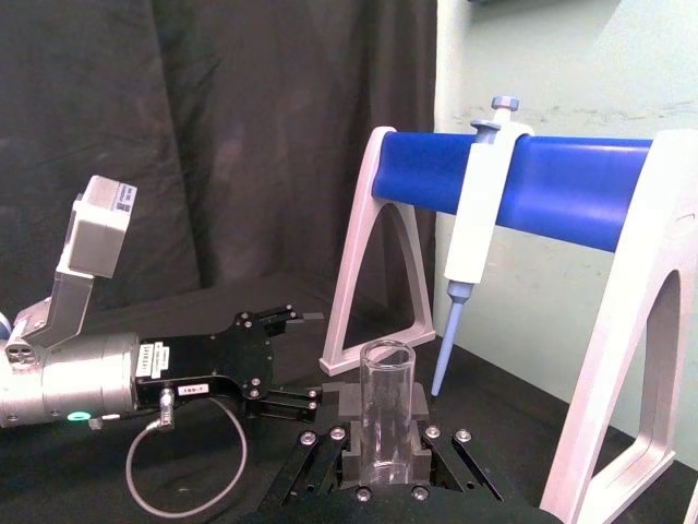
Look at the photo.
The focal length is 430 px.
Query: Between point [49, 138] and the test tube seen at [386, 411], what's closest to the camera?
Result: test tube seen at [386, 411]
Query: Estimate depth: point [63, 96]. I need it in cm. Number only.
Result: 56.1
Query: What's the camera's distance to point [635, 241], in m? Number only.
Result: 0.243
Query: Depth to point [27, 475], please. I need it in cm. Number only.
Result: 36.9
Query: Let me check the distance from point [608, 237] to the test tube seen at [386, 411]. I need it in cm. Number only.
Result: 20.4
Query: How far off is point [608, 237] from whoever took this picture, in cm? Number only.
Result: 26.4
